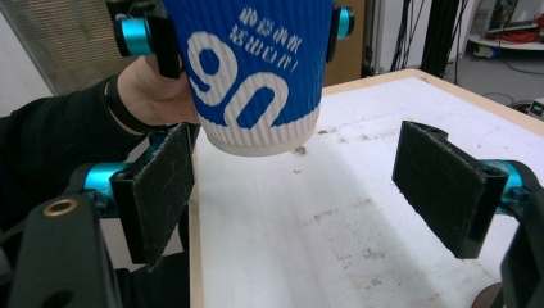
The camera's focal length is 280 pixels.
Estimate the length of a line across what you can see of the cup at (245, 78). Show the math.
Physical size ≈ 5.4 cm
Endpoints: (189, 78), (322, 78)
Apparent size = 322 - 189 = 133 px
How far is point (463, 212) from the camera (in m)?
0.075
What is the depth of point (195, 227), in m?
0.349
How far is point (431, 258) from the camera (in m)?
0.274
